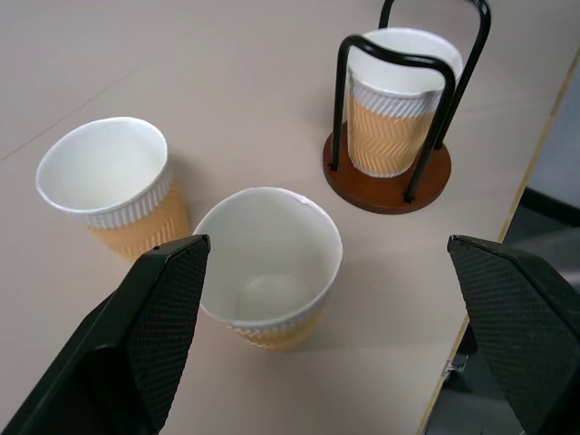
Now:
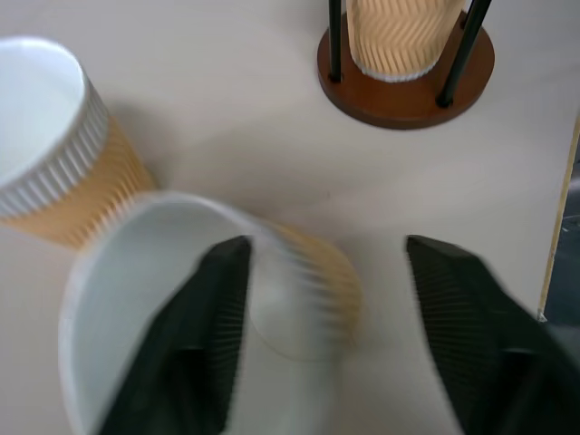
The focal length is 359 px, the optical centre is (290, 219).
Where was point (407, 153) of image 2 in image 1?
[376, 230]
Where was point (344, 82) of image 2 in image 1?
[339, 171]
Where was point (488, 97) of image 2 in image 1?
[443, 199]
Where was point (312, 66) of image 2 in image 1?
[319, 154]
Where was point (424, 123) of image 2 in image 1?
[392, 211]
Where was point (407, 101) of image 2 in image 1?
[382, 193]
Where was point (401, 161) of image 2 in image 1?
[371, 236]
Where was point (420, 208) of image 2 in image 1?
[377, 272]
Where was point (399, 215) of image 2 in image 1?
[361, 274]
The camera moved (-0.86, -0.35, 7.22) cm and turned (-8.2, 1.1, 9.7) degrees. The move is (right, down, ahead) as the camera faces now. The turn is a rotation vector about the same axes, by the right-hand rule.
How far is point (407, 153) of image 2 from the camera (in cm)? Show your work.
In image 1: (376, 230)
Lens distortion: small
With the camera's turn undone = (376, 230) rotated by (8.2, -1.1, -9.7) degrees = (366, 165)
Parallax in x = 366 − 407 = -41 px
Pixels from centre = 366 − 290 = 76 px
Depth = (focal length × move right − pixels from centre × move ahead) / parallax = (359 × (-0.86) − 76 × 7.22) / (-41) = (-308.74 − 548.72) / (-41) = -857.46 / (-41) = 20.9 cm
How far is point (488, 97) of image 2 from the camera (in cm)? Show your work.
In image 1: (443, 199)
Lens distortion: small
With the camera's turn undone = (443, 199) rotated by (8.2, -1.1, -9.7) degrees = (428, 122)
Parallax in x = 428 − 488 = -60 px
Pixels from centre = 428 − 290 = 138 px
Depth = (focal length × move right − pixels from centre × move ahead) / parallax = (359 × (-0.86) − 138 × 7.22) / (-60) = (-308.74 − 996.36) / (-60) = -1305.1 / (-60) = 21.8 cm
